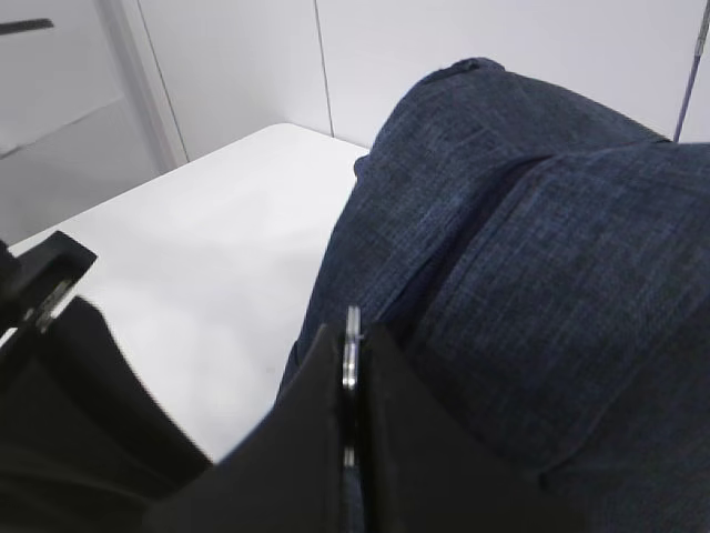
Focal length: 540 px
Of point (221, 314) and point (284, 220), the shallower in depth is point (221, 314).
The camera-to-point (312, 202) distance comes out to 60.6cm.
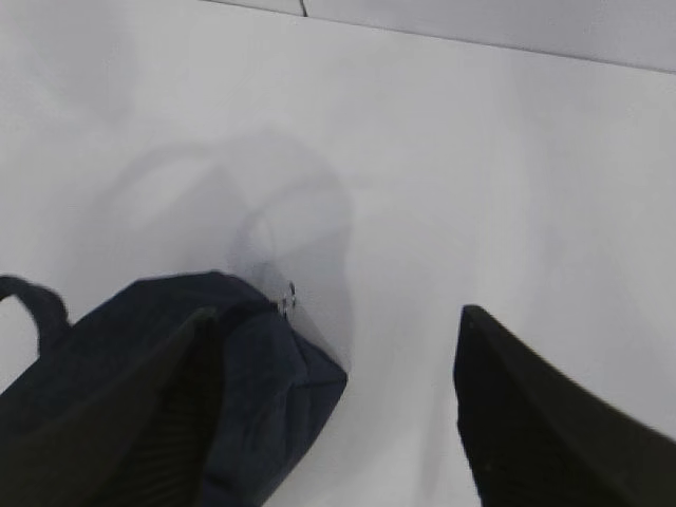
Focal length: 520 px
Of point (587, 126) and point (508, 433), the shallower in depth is point (508, 433).
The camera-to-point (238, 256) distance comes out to 44.1cm.
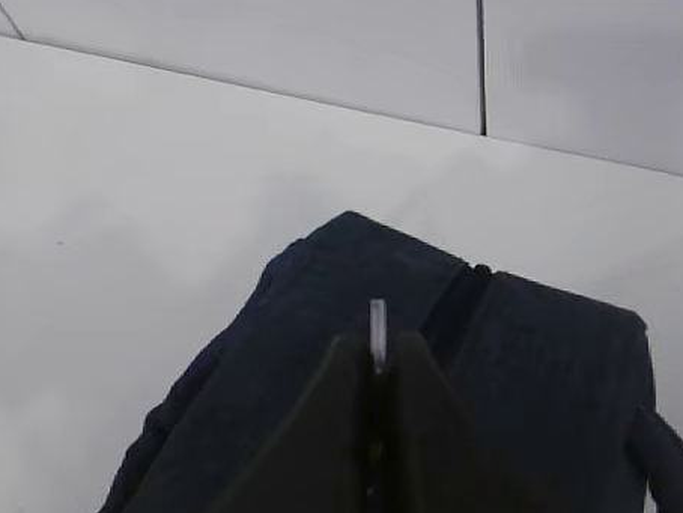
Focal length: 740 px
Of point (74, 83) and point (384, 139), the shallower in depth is point (384, 139).
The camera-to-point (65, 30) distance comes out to 59.4cm.
